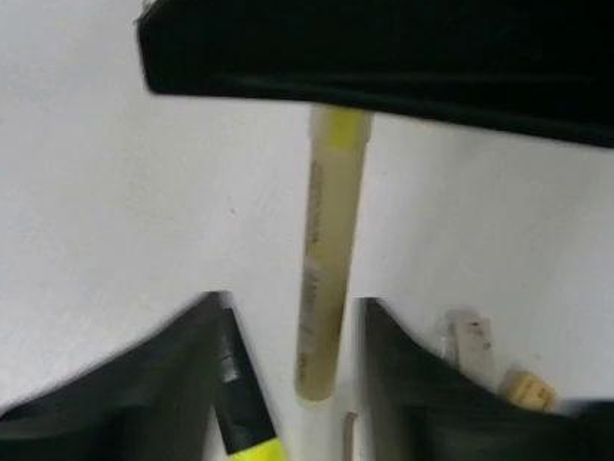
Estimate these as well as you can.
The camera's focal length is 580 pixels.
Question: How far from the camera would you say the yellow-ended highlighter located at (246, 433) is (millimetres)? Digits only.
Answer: 290

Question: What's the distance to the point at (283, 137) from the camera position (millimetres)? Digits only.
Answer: 348

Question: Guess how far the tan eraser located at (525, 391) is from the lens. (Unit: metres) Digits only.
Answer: 0.318

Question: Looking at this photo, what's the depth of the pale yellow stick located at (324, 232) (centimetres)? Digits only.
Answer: 11.9

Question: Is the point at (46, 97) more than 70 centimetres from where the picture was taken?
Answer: nope

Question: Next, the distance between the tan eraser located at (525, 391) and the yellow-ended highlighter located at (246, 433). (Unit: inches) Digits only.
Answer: 6.1

